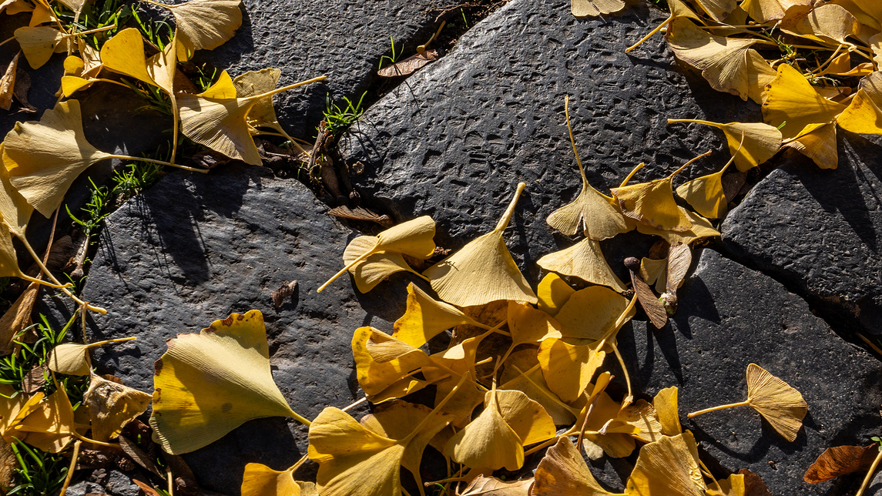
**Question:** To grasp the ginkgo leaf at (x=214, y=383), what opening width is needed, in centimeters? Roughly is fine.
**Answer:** Probably around 7 cm.

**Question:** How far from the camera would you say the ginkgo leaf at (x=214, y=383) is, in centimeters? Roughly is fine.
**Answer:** 39 cm or so.

